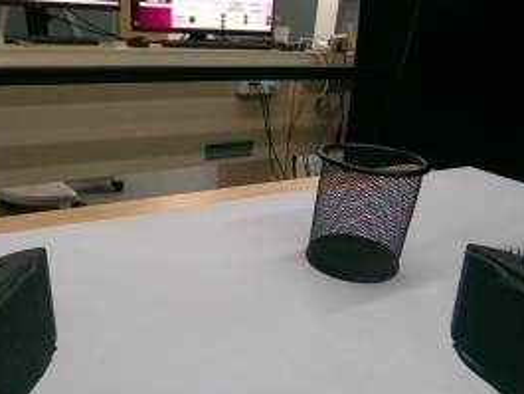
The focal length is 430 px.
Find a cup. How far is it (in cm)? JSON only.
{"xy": [364, 212], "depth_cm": 33.8}
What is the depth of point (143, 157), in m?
1.545
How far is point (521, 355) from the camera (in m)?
0.075
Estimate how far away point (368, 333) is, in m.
0.299
